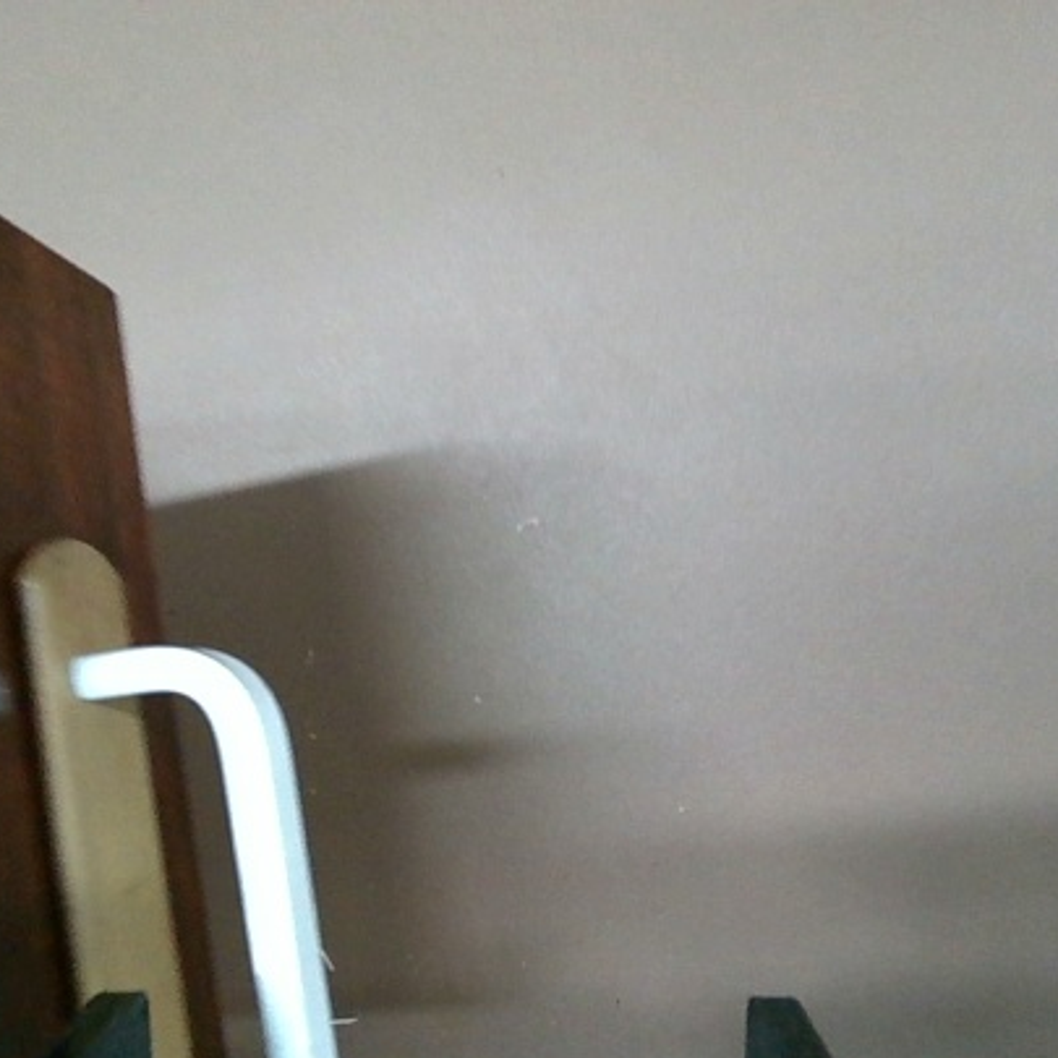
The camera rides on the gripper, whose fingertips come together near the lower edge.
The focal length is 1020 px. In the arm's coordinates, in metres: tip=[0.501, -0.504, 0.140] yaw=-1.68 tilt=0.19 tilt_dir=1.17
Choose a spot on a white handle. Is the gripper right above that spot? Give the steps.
White handle: pixel (283, 970)
Where the gripper would land: (566, 823)
Gap right in the image ≈ -0.023 m
Gap up in the image ≈ 0.012 m, after correcting for the viewing angle (in raw pixels, the point is below the landing spot)
Image right, in the arm's axes = (cos(yaw), sin(yaw)) = (cos(-1.68), sin(-1.68)) = (-0.109, -0.994)
Image up, in the arm's axes = (-sin(yaw), cos(yaw)) = (0.994, -0.109)
Move = gap right × image right + gap up × image up = -0.023 × (-0.109, -0.994) + 0.012 × (0.994, -0.109) = (0.014, 0.022) m
New position = tip + move = (0.501, -0.504) + (0.014, 0.022) = (0.515, -0.482) m
Distance to move = √(0.014² + 0.022²) = 0.026 m
Lined up (within 0.02 m)? 0.026 ≥ 0.02, so no
